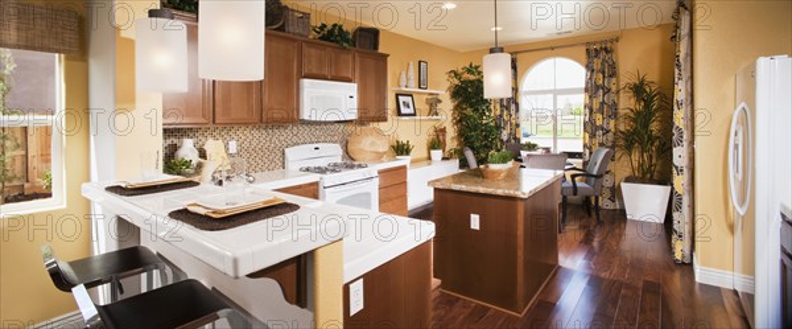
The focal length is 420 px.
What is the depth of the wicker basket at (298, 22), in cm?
372.5
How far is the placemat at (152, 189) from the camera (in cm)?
161.7
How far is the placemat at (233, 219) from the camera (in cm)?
114.6
